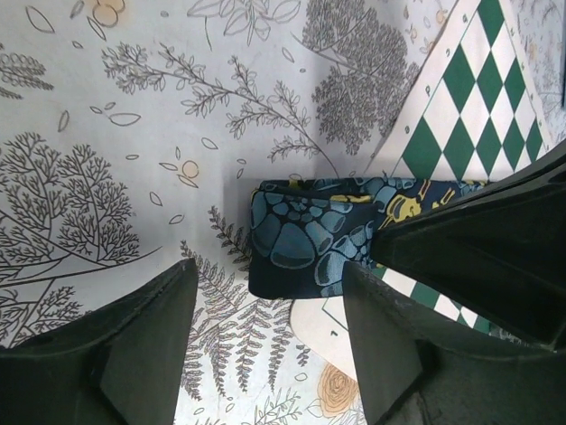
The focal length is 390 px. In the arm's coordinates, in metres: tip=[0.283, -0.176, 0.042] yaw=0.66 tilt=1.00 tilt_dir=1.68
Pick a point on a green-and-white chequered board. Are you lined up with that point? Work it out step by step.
Green-and-white chequered board: at (469, 135)
Going straight down, the gripper lands at: (249, 265)
Error right in the image: about 0.225 m
Error up in the image: about 0.076 m
Image right, in the arm's axes = (cos(yaw), sin(yaw)) = (cos(0.66), sin(0.66)) = (0.790, 0.613)
Image up, in the arm's axes = (-sin(yaw), cos(yaw)) = (-0.613, 0.790)
Move = error right * image right + error up * image up = 0.225 * (0.790, 0.613) + 0.076 * (-0.613, 0.790) = (0.131, 0.198) m
Goal = tip + move = (0.283, -0.176) + (0.131, 0.198) = (0.414, 0.022) m
Distance to move = sqrt(0.131^2 + 0.198^2) = 0.237 m
Lined up (within 0.02 m)? 0.237 >= 0.02, so no
